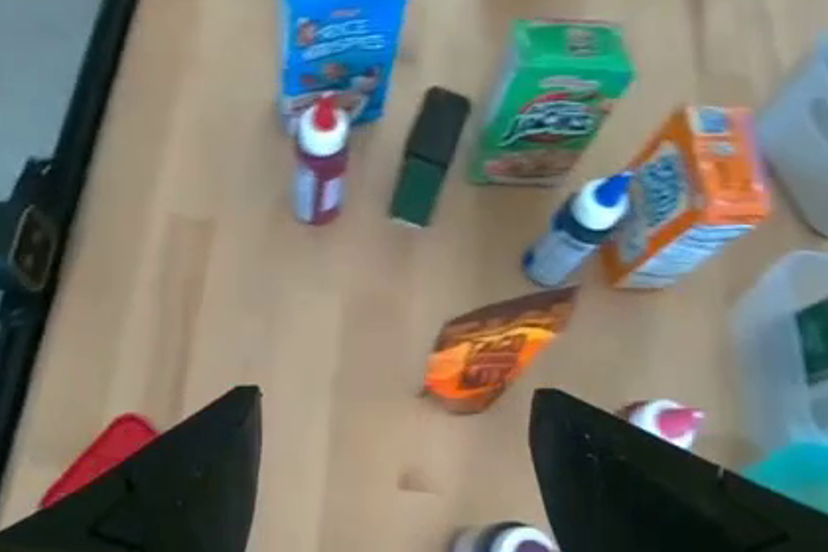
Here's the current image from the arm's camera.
**Question:** Please work out how wide the blue-capped bottle is. Measure in cm. Round it.
**Answer:** 3 centimeters.

**Question:** please estimate depth for the brown packet
Measure in cm. Round it.
**Answer:** 35 centimeters.

**Question:** How far away from the viewer does the blue-capped bottle sit? Measure in cm. Round it.
**Answer:** 38 centimeters.

